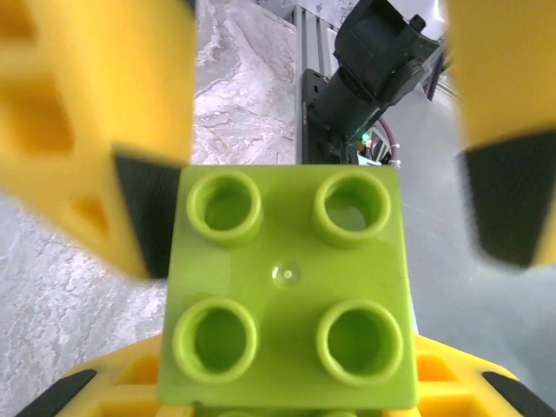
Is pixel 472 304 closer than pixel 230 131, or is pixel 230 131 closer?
pixel 230 131

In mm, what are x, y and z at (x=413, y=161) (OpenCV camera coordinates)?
(187, -68, 486)

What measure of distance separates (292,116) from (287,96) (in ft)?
0.118

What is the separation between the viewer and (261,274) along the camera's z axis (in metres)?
0.044

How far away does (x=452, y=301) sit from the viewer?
0.354 metres

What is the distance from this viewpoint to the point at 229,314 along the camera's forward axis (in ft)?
0.140

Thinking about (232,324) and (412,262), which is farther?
(412,262)

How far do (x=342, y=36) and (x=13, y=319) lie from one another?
333 mm

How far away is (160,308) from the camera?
20.9 centimetres

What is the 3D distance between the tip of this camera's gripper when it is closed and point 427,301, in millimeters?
286

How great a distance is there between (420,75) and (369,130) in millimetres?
146

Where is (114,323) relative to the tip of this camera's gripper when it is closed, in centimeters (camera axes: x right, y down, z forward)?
(-9.7, 3.0, 9.9)

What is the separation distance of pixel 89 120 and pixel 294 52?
502 mm

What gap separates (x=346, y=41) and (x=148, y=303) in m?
0.287

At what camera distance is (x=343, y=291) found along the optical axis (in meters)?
0.044

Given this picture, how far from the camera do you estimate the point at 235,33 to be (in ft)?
1.448

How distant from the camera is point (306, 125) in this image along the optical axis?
15.17 inches

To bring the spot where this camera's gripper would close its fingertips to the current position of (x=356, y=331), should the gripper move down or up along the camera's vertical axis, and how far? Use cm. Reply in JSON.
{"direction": "up", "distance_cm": 2.0}

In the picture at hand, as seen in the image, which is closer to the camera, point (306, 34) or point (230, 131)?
point (230, 131)

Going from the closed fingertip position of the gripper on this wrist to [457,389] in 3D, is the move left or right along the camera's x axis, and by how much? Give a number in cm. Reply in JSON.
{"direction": "right", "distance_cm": 2.7}

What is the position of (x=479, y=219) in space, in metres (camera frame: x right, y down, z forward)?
(0.035, 0.002, 0.061)

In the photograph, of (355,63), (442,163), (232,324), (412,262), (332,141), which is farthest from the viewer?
(442,163)

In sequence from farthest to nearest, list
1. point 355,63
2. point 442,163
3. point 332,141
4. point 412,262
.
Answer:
point 442,163
point 332,141
point 412,262
point 355,63

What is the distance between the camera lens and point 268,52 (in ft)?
1.494

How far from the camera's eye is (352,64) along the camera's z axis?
33.4 cm

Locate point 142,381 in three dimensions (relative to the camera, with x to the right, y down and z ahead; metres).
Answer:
(-0.026, 0.032, 0.062)

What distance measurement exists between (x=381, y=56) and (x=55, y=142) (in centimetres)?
32.0
